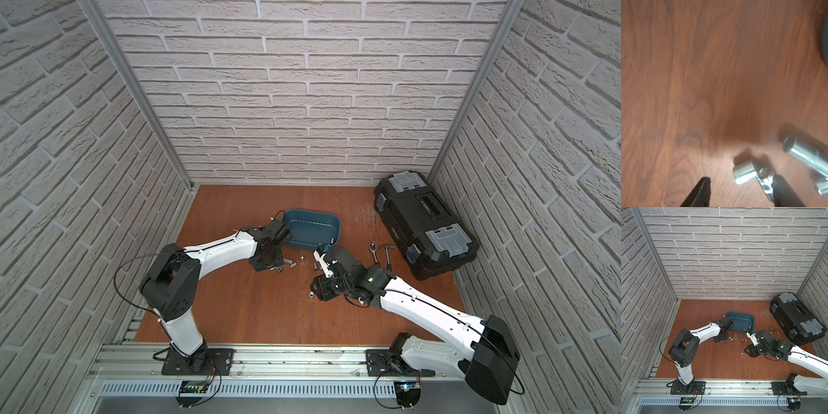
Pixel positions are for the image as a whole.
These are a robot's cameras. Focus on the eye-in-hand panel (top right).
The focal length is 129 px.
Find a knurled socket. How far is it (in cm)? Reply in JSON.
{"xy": [765, 180], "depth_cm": 11.3}
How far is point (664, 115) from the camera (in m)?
0.12
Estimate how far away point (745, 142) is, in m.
0.12
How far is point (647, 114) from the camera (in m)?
0.12
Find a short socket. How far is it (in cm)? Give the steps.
Pixel: (744, 173)
Edge pixels: (733, 177), (756, 167)
Apparent size = √((756 − 733)² + (177 − 167)²) = 25 px
Physical size ≈ 2.1 cm
Depth = focal length × physical size / apparent size = 129 × 2.1 / 25 = 10.8 cm
